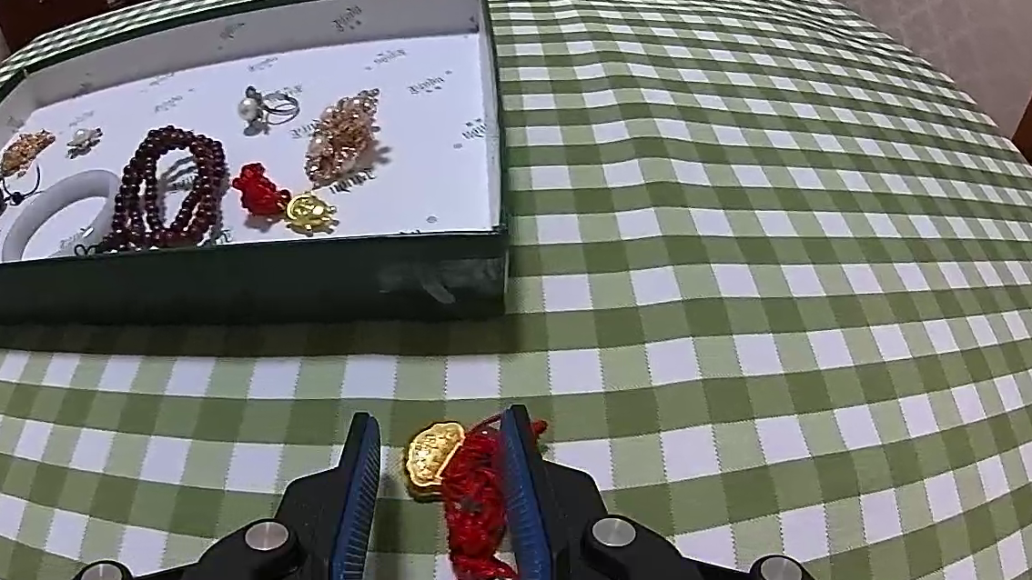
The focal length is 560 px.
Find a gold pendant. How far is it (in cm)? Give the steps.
Pixel: (430, 451)
Edges: (410, 492), (445, 422)
Size in pixels = sqrt((445 - 410)^2 + (492 - 422)^2) = 78 px
Real size: about 2.0 cm
Depth = focal length * real size / size in pixels = 560 * 2.0 / 78 = 14.4 cm
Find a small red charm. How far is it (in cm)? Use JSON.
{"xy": [263, 201], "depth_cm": 19.5}
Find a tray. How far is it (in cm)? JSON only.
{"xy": [420, 237], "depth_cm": 13.7}
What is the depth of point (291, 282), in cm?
15.3
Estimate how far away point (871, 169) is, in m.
0.20
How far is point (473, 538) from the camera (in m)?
0.12
